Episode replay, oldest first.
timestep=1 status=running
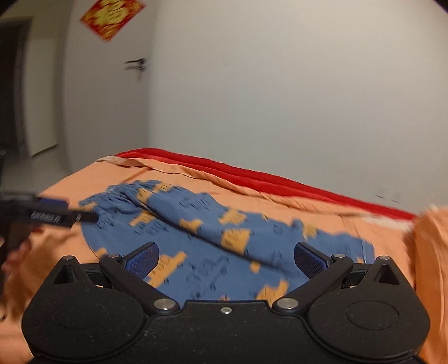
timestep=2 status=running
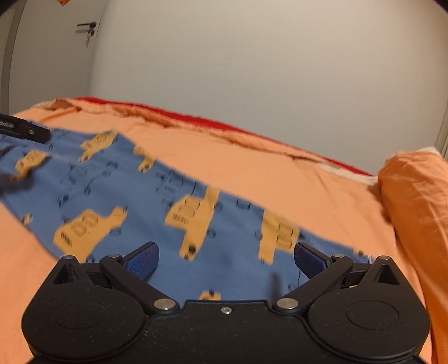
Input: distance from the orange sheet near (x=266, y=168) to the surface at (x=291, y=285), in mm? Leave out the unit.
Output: 245
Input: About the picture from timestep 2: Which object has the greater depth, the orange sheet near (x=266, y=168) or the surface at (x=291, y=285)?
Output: orange sheet near (x=266, y=168)
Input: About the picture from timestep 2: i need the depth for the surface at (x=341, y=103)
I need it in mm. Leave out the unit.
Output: 1247
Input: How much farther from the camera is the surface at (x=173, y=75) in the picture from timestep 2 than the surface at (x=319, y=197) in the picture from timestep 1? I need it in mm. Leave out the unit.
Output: 657
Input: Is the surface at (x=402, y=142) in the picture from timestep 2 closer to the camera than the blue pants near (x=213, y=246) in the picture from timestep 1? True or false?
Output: false
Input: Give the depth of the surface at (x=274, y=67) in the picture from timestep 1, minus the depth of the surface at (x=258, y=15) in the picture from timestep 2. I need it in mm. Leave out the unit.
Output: 256
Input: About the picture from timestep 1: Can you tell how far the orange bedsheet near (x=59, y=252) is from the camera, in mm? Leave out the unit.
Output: 281
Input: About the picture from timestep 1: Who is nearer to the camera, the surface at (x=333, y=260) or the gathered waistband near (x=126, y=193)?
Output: surface at (x=333, y=260)
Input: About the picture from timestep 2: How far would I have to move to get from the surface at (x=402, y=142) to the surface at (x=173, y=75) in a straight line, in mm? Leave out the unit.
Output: 1945
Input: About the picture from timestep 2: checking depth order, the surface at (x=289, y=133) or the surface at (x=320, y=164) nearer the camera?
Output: surface at (x=320, y=164)
